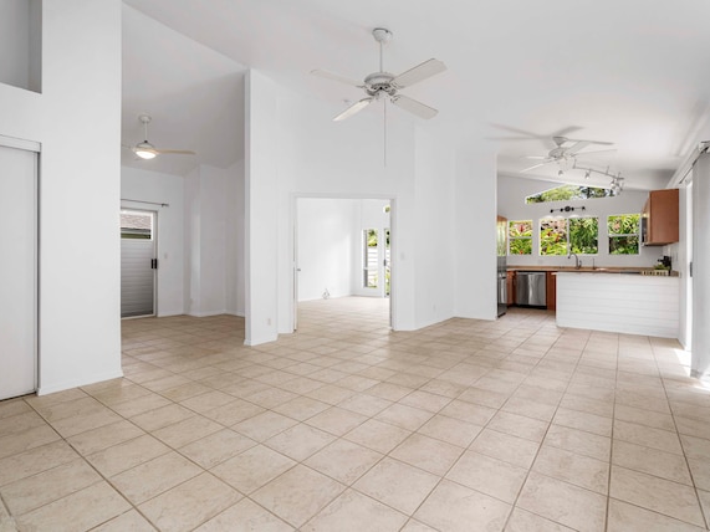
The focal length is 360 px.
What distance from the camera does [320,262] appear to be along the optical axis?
34.2 feet

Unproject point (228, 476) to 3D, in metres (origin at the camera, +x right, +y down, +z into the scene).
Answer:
(-0.67, 1.12, 1.94)

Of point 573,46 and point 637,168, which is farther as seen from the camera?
point 637,168

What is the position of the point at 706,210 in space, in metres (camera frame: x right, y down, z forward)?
(3.49, -0.55, 3.55)

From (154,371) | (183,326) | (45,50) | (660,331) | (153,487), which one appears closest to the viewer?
(153,487)

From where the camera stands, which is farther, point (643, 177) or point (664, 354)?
point (643, 177)

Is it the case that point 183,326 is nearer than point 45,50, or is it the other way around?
point 45,50

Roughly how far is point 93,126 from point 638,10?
14.9 feet

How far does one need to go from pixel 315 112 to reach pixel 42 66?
3329 millimetres

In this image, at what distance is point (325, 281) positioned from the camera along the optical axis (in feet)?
34.8

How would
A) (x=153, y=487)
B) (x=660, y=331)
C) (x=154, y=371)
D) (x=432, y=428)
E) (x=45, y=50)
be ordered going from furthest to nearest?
(x=660, y=331) → (x=154, y=371) → (x=45, y=50) → (x=432, y=428) → (x=153, y=487)

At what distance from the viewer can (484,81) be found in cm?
413

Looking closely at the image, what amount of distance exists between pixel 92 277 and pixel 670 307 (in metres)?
7.28

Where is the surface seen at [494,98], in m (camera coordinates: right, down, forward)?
(1.75, -2.10, 4.54)

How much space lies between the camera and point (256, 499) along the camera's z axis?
1.76 meters

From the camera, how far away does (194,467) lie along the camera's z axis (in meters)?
2.03

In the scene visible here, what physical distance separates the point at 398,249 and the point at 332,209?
5.24 meters

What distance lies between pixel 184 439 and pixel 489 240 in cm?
613

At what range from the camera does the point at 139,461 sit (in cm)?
209

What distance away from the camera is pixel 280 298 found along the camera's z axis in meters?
5.50

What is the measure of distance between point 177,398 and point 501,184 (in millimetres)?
9282

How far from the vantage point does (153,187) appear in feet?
24.0

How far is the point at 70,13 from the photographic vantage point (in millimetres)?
3200
